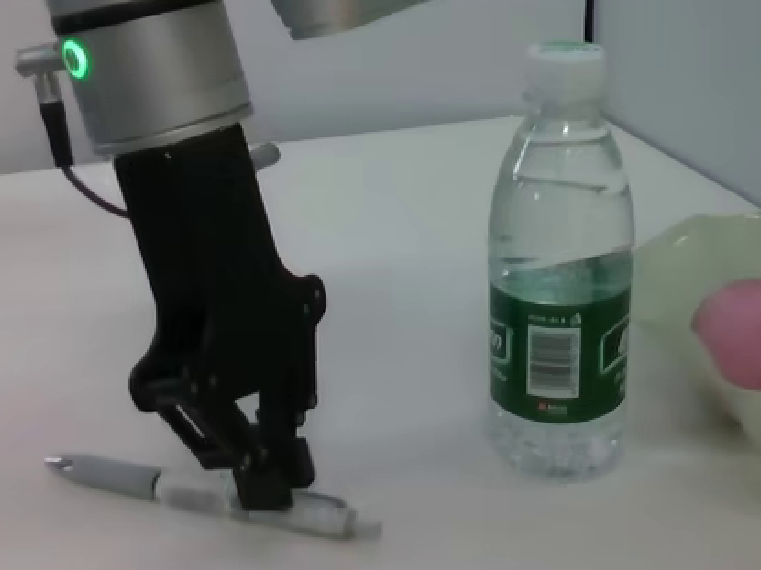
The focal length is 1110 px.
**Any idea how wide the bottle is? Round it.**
0.06 m

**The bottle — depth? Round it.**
0.44 m

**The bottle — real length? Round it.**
0.18 m

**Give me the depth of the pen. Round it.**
0.46 m

